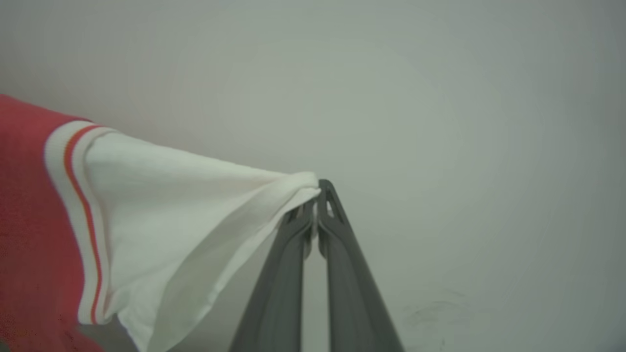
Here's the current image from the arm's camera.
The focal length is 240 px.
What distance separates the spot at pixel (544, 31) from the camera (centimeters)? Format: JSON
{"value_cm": 25.2}
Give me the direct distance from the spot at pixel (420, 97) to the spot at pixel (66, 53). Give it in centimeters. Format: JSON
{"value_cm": 36.9}
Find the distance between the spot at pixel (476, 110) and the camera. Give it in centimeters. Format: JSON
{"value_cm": 27.9}
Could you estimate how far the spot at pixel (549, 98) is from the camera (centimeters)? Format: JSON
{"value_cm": 27.7}
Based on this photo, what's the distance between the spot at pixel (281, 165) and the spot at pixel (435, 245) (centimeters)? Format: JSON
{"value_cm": 25.8}
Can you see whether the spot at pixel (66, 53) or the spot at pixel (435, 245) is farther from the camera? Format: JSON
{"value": "spot at pixel (435, 245)"}
